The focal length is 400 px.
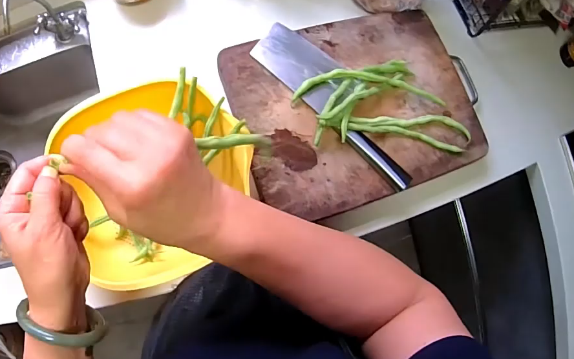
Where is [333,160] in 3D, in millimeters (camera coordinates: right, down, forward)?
(67, -26, 565)

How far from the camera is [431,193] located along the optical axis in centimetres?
63.4

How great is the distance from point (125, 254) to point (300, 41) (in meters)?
0.41

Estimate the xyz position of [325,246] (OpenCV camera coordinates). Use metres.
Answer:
(0.031, 0.050, 0.302)

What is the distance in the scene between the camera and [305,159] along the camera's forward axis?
0.56 m

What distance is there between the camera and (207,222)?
0.882 ft

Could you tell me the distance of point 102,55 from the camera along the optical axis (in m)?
0.61

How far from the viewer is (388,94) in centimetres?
59.8

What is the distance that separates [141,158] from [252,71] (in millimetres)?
380

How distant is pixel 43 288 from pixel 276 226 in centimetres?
17.5

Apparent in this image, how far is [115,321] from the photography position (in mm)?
1281

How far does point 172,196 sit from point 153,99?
1.007ft

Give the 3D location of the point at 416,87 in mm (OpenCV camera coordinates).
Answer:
(213, -140, 603)

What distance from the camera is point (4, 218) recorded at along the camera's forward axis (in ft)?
0.72

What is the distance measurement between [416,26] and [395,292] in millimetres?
513

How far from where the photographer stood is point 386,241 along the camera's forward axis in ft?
6.11

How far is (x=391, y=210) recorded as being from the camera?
609 millimetres

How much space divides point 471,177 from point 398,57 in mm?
240
